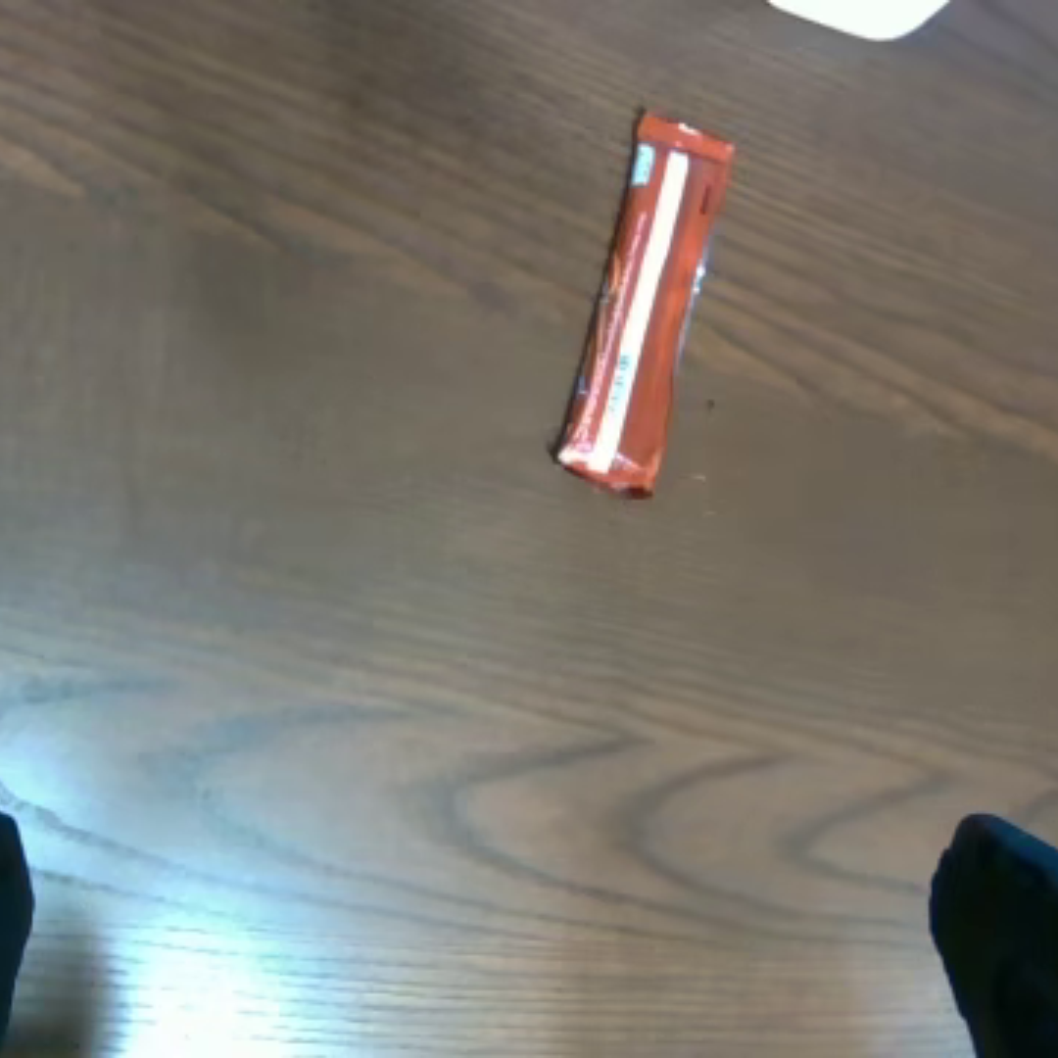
Prompt: What is the longest measurement of the orange snack packet near (615, 439)?
Response: In the real world, the longest dimension of the orange snack packet near (615, 439) is about 17.7 cm.

Prompt: I want to know how far the orange snack packet near (615, 439) is from the camera.
Response: Seen from the camera, the orange snack packet near (615, 439) lies at a depth of 44.2 cm.

